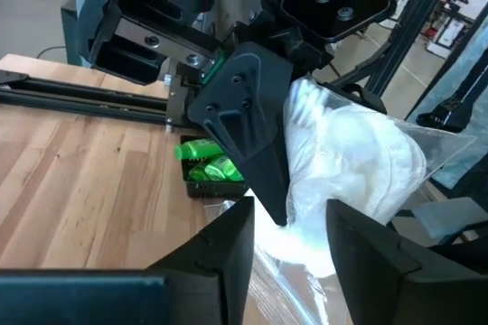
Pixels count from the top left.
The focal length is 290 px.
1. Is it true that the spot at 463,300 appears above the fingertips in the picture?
no
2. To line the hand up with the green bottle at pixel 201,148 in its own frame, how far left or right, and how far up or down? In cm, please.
left by 11.1, then down by 7.9
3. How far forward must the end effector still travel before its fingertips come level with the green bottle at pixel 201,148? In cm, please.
34.7
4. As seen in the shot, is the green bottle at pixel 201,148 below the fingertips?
no
